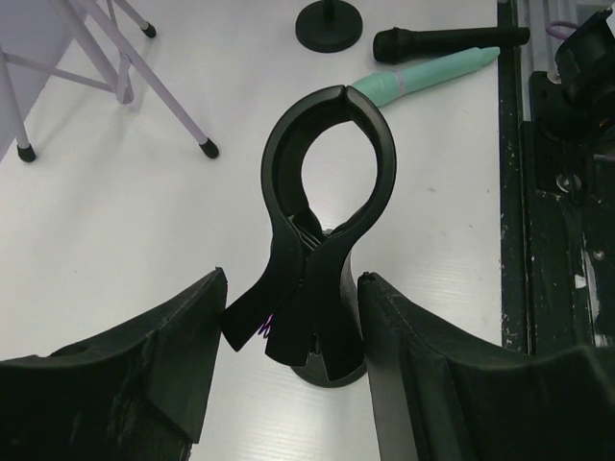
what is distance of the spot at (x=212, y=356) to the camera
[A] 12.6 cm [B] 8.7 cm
A
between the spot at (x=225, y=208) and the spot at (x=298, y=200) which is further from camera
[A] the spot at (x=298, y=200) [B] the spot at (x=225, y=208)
B
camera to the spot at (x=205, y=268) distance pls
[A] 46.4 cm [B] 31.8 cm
A
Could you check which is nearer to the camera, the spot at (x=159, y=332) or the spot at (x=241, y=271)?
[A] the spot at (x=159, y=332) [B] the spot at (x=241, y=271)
A
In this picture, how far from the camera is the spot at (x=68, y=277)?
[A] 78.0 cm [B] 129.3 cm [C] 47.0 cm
C
